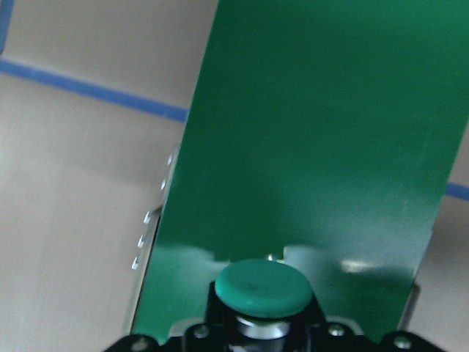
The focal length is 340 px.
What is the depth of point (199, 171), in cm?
18.7
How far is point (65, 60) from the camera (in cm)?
25.7
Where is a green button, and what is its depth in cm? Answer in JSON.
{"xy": [258, 287], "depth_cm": 13.5}
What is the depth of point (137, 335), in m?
0.107
